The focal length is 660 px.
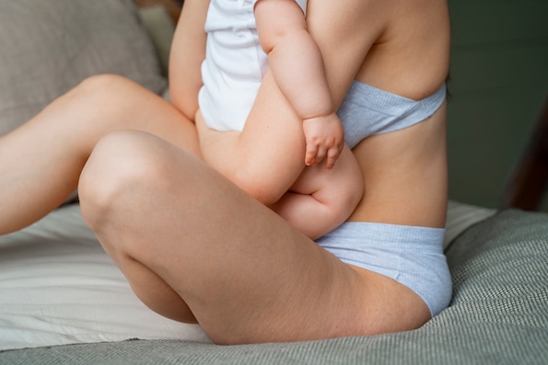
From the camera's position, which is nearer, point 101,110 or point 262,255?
point 262,255

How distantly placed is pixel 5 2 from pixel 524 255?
1423mm

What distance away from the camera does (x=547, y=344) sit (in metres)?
0.85

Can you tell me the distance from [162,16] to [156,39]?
116 millimetres

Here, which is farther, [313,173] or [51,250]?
[51,250]

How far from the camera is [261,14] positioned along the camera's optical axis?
933 mm

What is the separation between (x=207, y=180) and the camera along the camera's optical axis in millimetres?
837

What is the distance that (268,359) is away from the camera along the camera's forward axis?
2.64 feet

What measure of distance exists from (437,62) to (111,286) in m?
0.67

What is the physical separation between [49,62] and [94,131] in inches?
24.4

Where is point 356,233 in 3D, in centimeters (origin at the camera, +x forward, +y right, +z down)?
(108, 13, 8)

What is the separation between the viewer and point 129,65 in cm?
182

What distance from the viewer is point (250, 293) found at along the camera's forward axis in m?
0.88

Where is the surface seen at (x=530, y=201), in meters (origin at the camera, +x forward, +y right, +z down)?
(3.19, 1.24, 0.09)

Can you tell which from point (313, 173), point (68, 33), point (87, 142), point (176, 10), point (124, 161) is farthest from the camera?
point (176, 10)

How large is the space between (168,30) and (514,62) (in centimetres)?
188

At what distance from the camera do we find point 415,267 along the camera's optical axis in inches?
42.7

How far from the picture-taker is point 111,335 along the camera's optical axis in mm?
1009

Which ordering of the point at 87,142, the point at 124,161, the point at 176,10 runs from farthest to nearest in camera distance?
the point at 176,10
the point at 87,142
the point at 124,161

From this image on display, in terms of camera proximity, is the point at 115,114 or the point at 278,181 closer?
the point at 278,181

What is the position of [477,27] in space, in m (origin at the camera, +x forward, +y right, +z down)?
(3.12, 0.96, -0.73)

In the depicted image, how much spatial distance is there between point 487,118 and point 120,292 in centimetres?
252

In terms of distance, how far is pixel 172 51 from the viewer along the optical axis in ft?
4.16
